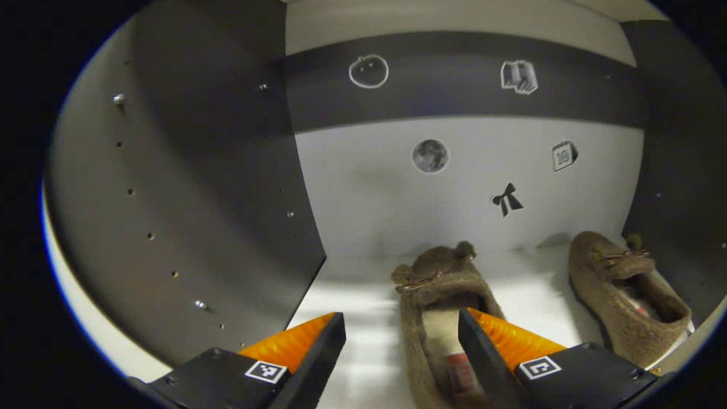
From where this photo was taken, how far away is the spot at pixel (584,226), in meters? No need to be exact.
0.23 m
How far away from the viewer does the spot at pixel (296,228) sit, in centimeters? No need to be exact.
28 cm
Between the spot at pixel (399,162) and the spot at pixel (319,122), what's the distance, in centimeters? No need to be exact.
11 cm
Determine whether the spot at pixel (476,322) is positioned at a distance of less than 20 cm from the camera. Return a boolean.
true
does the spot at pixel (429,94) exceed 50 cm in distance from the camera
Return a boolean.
false
